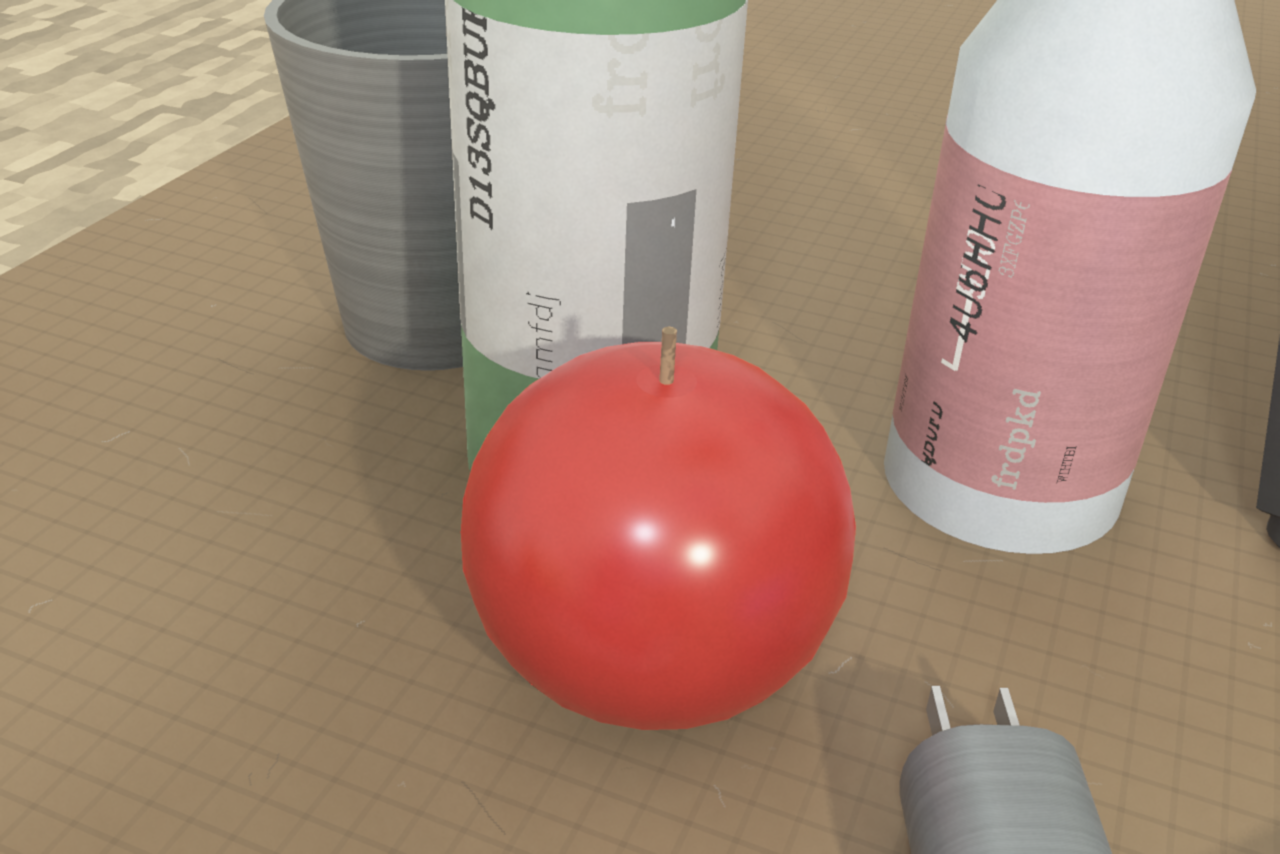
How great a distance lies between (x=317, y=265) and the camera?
395 mm

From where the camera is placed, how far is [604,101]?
0.236 metres

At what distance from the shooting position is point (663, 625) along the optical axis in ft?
0.681

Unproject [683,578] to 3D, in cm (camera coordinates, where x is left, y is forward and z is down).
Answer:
(-0.7, 20.6, 2.4)

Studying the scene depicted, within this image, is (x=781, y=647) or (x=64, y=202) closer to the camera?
(x=781, y=647)

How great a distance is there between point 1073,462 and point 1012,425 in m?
0.017

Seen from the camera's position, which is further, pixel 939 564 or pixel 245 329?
pixel 245 329

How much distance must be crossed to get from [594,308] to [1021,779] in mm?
121

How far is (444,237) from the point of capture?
1.052 ft

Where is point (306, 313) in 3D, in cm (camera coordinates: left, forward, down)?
(9.7, 37.0, -3.3)

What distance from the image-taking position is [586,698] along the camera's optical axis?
22.0 centimetres

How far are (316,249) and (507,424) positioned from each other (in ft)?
0.655

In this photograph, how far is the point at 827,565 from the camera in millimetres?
220

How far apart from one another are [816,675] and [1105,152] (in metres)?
0.116

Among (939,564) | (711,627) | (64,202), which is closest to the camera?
(711,627)

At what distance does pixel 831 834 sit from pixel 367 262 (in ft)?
0.604

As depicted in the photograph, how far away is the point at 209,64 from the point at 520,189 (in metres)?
3.046

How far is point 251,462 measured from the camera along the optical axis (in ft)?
1.021

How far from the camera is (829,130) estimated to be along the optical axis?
50.2 cm

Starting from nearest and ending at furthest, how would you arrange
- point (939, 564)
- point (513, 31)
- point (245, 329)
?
point (513, 31) → point (939, 564) → point (245, 329)

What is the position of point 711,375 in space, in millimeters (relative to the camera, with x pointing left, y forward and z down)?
(-13, 226, -9)

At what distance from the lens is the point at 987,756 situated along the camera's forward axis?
8.26 inches

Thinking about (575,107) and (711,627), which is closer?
(711,627)
